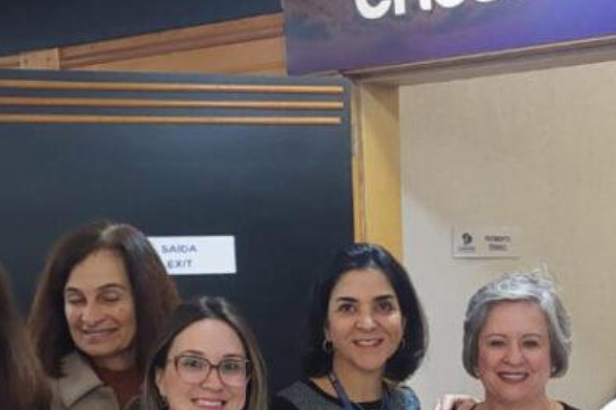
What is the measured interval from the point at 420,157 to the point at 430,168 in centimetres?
7

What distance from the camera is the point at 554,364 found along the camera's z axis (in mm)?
2373

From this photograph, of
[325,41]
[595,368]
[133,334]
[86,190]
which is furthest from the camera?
[595,368]

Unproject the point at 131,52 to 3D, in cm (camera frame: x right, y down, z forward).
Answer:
(-64, -56, 424)

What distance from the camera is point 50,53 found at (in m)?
4.48

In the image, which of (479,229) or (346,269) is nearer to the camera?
(346,269)

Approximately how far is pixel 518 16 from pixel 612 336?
2033 millimetres

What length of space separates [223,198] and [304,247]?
0.27 m

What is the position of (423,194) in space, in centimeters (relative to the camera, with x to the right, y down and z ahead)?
(41, -4, 402)

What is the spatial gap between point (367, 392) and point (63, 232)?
0.94 metres

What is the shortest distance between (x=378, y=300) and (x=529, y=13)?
3.99 feet

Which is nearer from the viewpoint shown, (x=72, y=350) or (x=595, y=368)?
(x=72, y=350)

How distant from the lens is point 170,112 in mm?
3078

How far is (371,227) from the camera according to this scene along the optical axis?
3.83m

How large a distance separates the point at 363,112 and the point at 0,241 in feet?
4.44

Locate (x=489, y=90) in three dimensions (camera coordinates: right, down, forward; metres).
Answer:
(0.71, -0.45, 4.36)

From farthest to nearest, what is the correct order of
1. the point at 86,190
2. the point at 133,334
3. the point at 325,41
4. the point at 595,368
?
the point at 595,368
the point at 325,41
the point at 86,190
the point at 133,334

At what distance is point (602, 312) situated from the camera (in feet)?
15.6

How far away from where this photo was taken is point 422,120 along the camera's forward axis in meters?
4.04

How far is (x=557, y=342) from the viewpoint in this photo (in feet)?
7.74

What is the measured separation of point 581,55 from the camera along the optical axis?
129 inches

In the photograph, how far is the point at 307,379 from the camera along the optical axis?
98.2 inches

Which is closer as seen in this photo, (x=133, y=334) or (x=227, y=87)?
(x=133, y=334)
